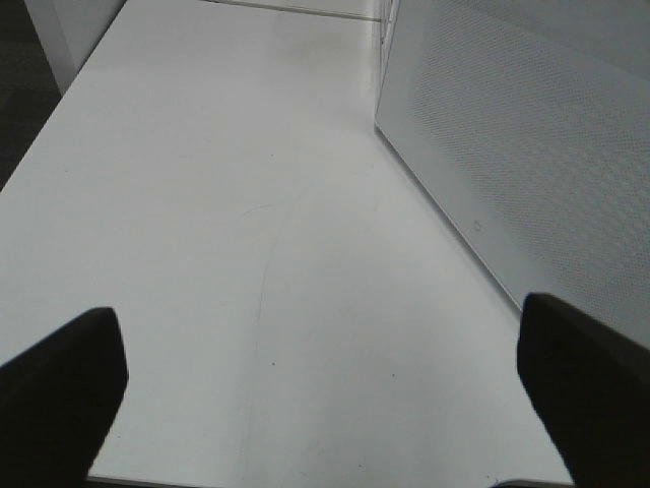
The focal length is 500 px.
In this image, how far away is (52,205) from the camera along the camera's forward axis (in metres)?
0.462

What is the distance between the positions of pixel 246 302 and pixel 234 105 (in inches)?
10.12

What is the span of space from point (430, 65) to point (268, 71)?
24.1 cm

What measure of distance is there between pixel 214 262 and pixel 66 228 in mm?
137

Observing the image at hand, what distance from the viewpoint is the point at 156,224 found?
457 millimetres

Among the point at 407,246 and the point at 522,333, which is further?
the point at 407,246

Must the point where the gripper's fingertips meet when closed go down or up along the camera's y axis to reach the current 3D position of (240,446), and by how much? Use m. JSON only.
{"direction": "down", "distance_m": 0.121}

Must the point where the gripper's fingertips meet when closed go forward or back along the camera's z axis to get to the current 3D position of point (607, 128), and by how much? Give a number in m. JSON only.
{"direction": "forward", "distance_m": 0.173}

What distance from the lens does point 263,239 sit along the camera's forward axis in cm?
45.6

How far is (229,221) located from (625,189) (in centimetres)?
31.5

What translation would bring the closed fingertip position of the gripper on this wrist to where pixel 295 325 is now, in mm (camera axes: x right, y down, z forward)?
(-22, 52, 282)

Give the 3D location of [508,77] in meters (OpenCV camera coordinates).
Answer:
(0.131, -0.101, 0.356)

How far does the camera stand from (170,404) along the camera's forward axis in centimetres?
35.8

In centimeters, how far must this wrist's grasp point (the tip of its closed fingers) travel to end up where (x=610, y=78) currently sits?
25.5

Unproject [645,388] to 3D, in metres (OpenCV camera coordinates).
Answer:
(0.051, 0.026, 0.079)

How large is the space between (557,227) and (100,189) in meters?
0.396

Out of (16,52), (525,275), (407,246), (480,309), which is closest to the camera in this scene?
(525,275)

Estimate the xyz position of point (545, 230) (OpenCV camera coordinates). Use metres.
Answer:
(0.160, 0.006, 0.362)

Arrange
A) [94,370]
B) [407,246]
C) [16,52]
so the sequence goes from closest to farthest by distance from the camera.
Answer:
[94,370], [407,246], [16,52]

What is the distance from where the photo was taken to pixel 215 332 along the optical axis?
0.394 meters

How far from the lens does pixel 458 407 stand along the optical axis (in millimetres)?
372

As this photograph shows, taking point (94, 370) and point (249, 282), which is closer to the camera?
point (94, 370)

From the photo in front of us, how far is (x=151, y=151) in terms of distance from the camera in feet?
1.692

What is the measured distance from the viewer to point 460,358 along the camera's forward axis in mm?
397

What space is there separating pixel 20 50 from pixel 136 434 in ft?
6.356

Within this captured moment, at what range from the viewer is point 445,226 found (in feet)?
1.582

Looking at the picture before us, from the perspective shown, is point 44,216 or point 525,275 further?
point 44,216
